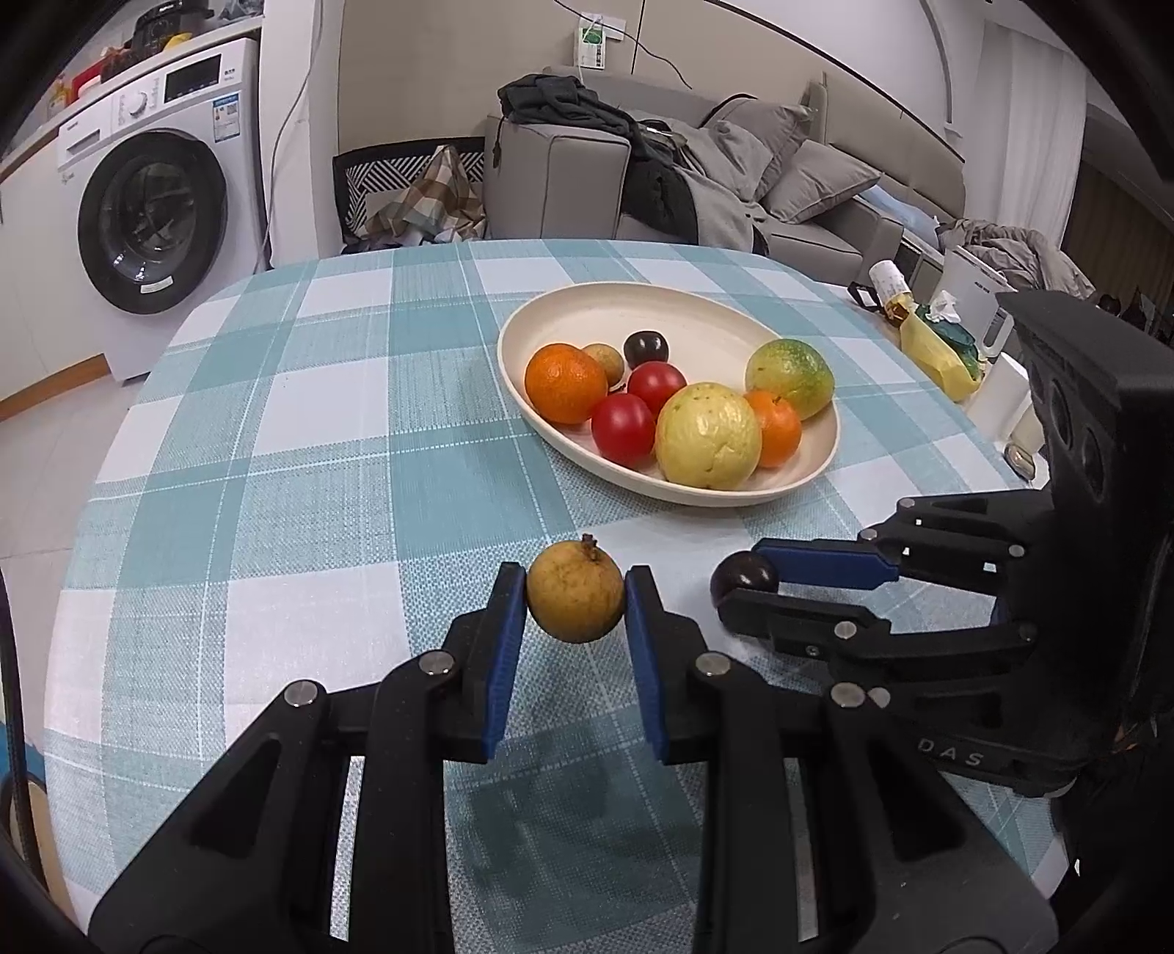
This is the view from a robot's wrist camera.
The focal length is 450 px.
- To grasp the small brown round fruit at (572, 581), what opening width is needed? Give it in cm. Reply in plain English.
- Close to 2.5 centimeters.
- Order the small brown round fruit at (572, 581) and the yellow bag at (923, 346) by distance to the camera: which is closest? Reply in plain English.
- The small brown round fruit is closest.
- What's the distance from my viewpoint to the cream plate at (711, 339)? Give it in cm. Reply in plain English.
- Approximately 30.0 centimeters.
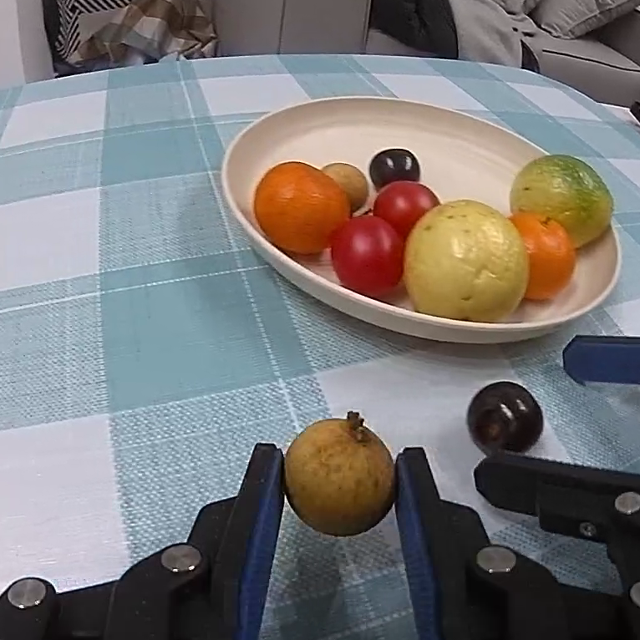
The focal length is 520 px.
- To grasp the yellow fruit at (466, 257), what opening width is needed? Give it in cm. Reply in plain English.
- Close to 4.4 centimeters.
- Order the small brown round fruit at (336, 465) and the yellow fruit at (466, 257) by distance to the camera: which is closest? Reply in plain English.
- The small brown round fruit is closest.
